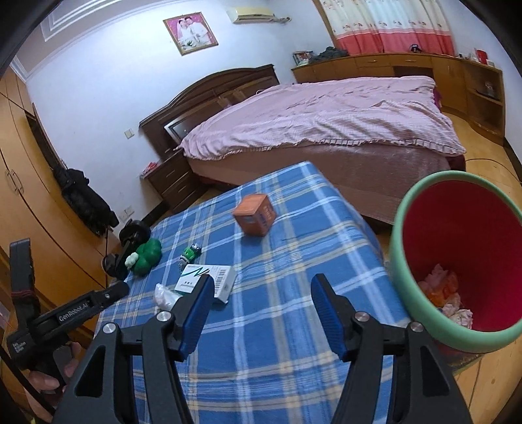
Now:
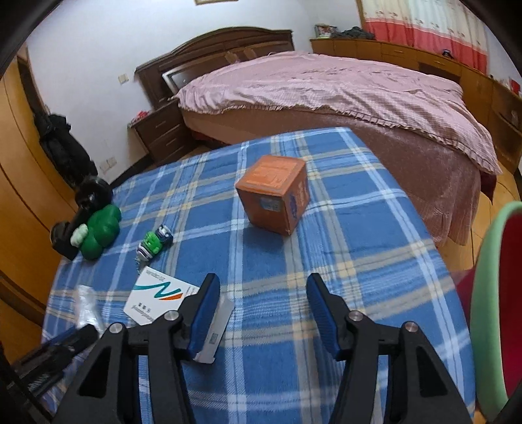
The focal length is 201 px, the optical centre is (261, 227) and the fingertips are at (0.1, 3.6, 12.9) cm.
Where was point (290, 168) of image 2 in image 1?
[258, 200]
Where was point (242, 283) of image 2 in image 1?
[241, 263]
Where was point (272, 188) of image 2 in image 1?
[248, 211]
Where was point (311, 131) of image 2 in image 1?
[282, 170]
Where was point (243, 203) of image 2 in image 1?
[238, 222]
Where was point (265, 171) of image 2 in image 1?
[245, 203]
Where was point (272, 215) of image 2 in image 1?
[252, 226]
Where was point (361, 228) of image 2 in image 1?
[305, 224]
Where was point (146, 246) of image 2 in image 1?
[185, 255]
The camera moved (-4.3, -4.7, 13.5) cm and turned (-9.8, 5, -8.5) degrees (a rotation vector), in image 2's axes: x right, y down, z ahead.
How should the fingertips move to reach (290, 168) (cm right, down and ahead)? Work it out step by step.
Match in image 1: (258, 200)
Lens distortion: small
With the camera's turn undone = (258, 200) rotated by (9.8, -5, 8.5) degrees = (247, 162)
Disparity in x = 247 - 290 = -43 px
Pixels from centre = 247 - 261 = -14 px
Depth = (focal length * move right - pixels from centre * move ahead) / disparity = (201 * (-4.3) - (-14) * 13.5) / (-43) = (-864.3 - (-189)) / (-43) = -675.3 / (-43) = 15.7 cm
Right of the camera = (x - centre x) * depth / focal length = (290 - 261) * 15.7 / 201 = 2.3 cm
Down from the camera = (y - centre y) * depth / focal length = (168 - 227) * 15.7 / 201 = -4.6 cm
From the fingertips = (right, down, depth) - fingertips = (2.3, -4.6, 15.7) - (0.1, 3.6, 12.9) = (2.2, -8.2, 2.8) cm
Between the fingers? no
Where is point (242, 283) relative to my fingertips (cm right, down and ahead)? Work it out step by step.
Match in image 1: (241, 263)
Lens distortion: small
With the camera's turn undone = (241, 263) rotated by (9.8, -5, 8.5) degrees = (221, 224)
Disparity in y = 224 - 283 = -59 px
Pixels from centre = 224 - 227 = -3 px
Depth = (focal length * move down - pixels from centre * move ahead) / disparity = (201 * (-4.7) - (-3) * 13.5) / (-59) = (-944.7 - (-40.5)) / (-59) = -904.2 / (-59) = 15.3 cm
Right of the camera ~ -1.5 cm
Down from the camera ~ 4.5 cm
From the fingertips = (right, down, depth) - fingertips = (-1.5, 4.5, 15.3) - (0.1, 3.6, 12.9) = (-1.6, 0.9, 2.4) cm
Between the fingers? no
